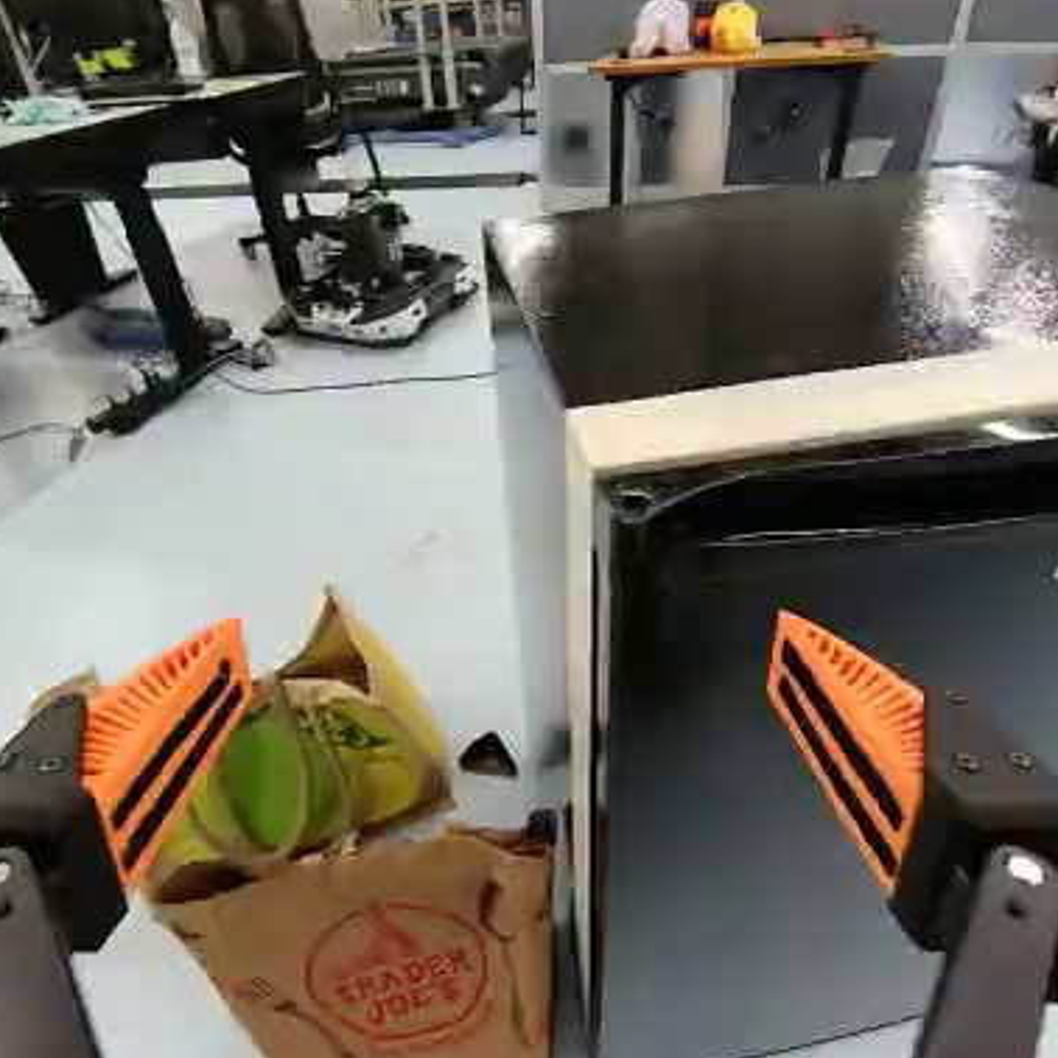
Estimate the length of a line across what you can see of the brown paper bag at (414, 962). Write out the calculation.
True size: about 32.1 cm
Opposite edges: (200, 962), (549, 962)
Apparent size = 549 - 200 = 349 px
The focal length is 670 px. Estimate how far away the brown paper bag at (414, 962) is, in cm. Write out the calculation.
Distance = focal length * true size / apparent size = 670 * 32.1 / 349 = 61.6 cm
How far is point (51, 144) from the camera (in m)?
1.468
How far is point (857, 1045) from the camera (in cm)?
70.4
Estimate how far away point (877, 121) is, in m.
2.697
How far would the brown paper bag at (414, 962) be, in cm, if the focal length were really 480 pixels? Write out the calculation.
Distance = focal length * true size / apparent size = 480 * 32.1 / 349 = 44.1 cm
